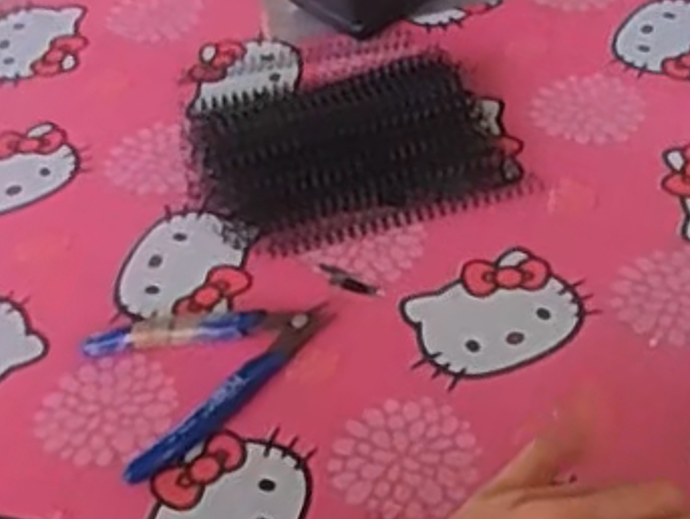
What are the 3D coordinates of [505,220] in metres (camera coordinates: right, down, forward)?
(0.088, -0.021, 0.631)

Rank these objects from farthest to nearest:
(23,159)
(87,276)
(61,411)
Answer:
(23,159), (87,276), (61,411)

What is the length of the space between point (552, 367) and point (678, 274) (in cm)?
8.7

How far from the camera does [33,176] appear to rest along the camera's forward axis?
2.361 feet

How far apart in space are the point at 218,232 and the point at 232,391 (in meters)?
0.116

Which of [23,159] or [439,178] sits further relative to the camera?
[23,159]

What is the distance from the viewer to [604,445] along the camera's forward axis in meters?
0.529

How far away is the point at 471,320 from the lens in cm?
59.2

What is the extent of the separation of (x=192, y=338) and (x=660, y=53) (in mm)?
342

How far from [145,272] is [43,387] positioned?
82 millimetres

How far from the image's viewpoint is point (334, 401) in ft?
1.868

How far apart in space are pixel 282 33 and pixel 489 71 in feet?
0.503

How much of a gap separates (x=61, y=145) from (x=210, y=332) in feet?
0.665

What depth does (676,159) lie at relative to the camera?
25.45 inches

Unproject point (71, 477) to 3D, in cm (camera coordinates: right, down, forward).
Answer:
(-12.5, 9.9, 56.8)

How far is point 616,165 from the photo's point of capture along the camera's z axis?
0.649 m

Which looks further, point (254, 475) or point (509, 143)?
point (509, 143)

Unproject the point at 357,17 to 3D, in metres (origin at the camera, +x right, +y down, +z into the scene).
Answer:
(0.008, -0.158, 0.745)

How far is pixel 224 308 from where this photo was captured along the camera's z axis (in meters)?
0.622

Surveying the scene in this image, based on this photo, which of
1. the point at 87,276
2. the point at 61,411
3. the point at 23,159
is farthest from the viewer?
the point at 23,159

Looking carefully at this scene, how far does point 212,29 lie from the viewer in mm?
797

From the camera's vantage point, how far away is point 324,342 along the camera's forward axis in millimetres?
594

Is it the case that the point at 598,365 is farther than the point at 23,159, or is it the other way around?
the point at 23,159
